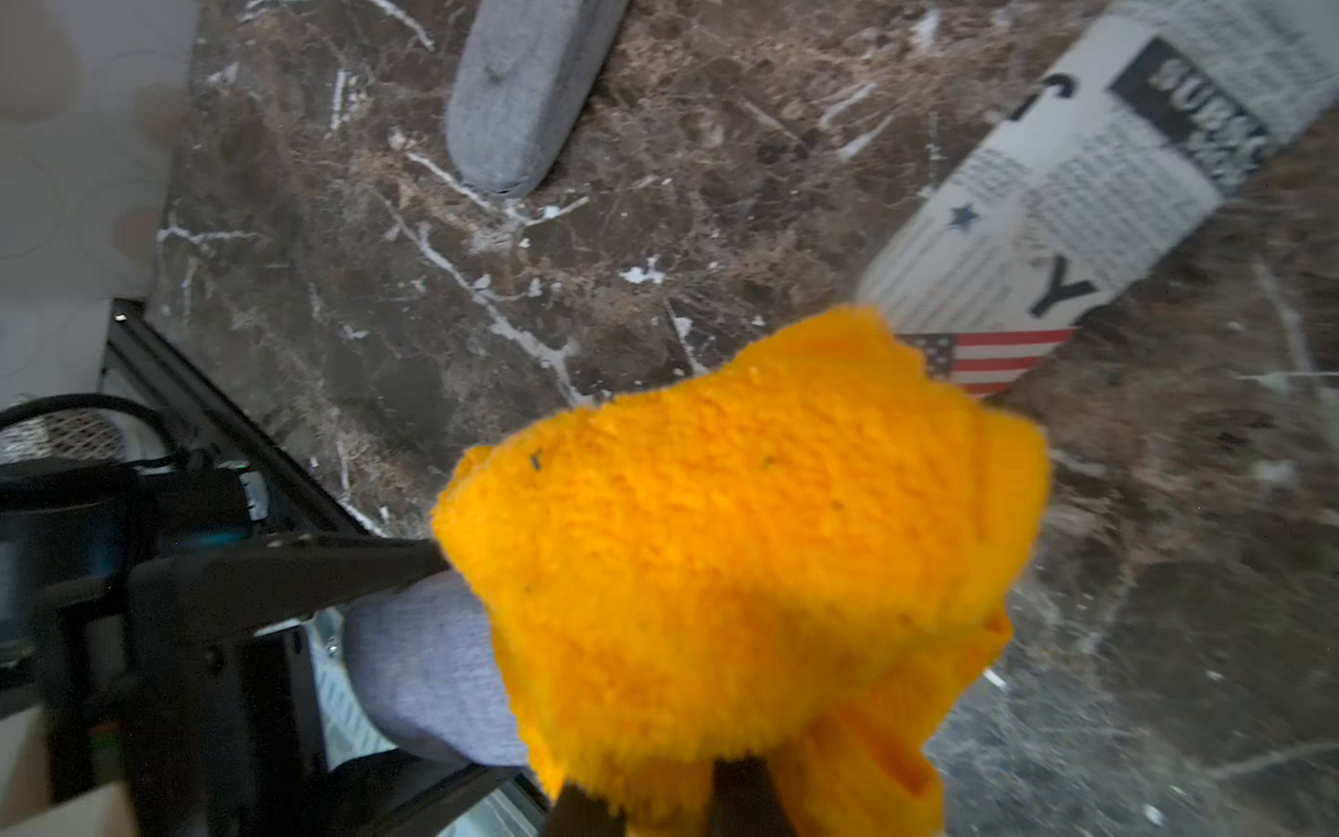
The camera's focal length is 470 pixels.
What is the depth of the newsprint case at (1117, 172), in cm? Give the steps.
Physical size ≈ 5.8 cm
Opposite edges: (1038, 86), (1181, 241)
Apparent size = √((1181 − 1038)² + (241 − 86)²) = 211 px
Distance from the camera = focal length × physical size ÷ apparent size = 470 × 5.8 ÷ 211 = 12.9 cm
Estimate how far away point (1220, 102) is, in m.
0.126
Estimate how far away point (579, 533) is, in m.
0.070
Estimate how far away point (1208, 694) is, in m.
0.153
